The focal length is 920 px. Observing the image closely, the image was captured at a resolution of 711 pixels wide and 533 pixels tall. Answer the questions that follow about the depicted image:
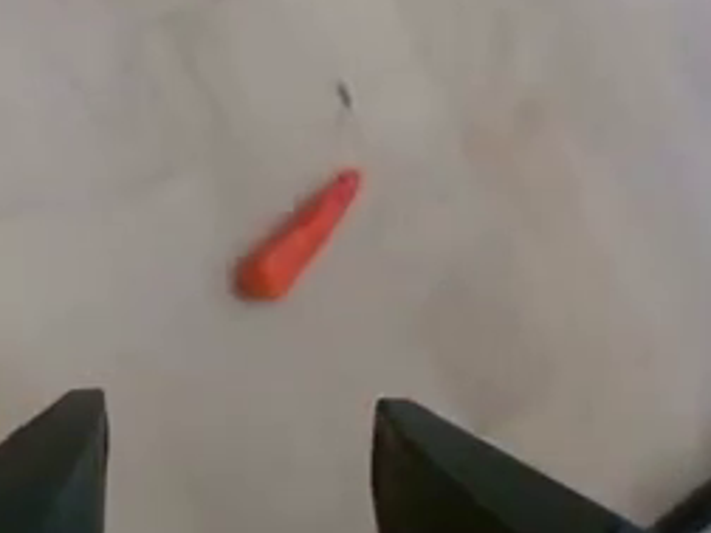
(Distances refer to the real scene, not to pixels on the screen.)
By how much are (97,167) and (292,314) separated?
77 mm

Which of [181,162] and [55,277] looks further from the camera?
[181,162]

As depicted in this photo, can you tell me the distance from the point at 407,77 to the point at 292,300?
3.49 inches

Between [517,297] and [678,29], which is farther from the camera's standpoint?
[678,29]

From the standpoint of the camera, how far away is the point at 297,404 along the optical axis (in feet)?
0.958

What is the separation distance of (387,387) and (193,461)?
0.234ft

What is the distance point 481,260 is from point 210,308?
10.2 cm

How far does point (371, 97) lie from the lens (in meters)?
0.314

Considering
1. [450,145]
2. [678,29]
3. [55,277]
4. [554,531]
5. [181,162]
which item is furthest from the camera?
[678,29]

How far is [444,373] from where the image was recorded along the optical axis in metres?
0.321

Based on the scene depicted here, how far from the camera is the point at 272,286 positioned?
0.920ft

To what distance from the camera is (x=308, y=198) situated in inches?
11.80

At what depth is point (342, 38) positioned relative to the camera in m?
0.311

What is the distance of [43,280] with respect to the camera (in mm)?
254

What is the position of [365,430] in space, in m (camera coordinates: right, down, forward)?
(0.002, 0.053, 0.304)

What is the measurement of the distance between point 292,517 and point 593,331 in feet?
0.442

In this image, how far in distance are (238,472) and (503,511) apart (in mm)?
211

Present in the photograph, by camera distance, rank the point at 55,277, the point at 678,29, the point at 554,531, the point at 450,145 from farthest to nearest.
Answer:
the point at 678,29
the point at 450,145
the point at 55,277
the point at 554,531

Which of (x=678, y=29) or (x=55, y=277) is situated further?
(x=678, y=29)

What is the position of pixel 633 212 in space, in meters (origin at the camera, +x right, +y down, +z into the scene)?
(0.100, -0.020, 0.368)

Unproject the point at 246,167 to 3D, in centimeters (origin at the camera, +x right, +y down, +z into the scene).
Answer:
(-3.5, -3.1, 29.0)

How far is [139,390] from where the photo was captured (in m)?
0.266

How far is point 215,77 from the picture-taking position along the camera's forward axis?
28.6cm
